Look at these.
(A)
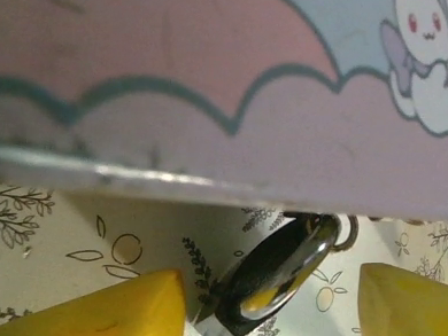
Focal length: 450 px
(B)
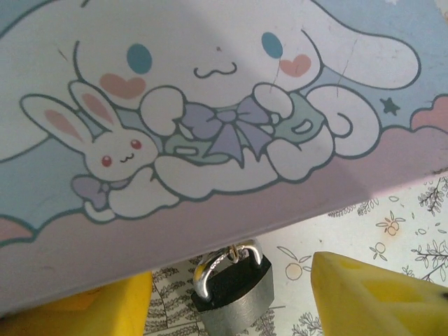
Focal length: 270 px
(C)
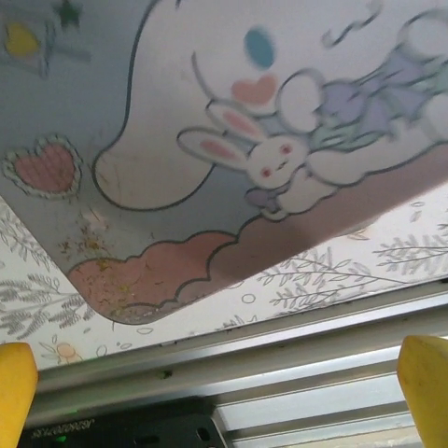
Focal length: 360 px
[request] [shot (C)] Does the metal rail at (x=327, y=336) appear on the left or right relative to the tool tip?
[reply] right
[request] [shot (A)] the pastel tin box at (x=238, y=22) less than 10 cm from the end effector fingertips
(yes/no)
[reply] yes
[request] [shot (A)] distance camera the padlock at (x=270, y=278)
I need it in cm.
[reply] ~9.5 cm
